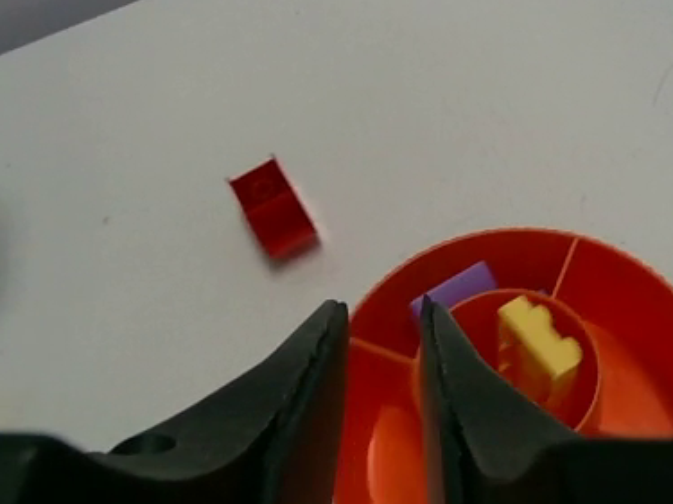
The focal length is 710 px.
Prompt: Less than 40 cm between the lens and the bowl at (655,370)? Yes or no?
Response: Yes

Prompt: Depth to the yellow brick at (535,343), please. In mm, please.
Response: The camera is 226 mm from the yellow brick at (535,343).

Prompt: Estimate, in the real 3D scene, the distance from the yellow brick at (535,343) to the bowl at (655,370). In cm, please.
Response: They're about 8.6 cm apart.

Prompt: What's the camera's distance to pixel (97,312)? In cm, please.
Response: About 45.5 cm from the camera.

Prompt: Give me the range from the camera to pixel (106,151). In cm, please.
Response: Pixel (106,151) sits about 54.2 cm away.

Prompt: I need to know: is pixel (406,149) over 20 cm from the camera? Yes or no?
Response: Yes

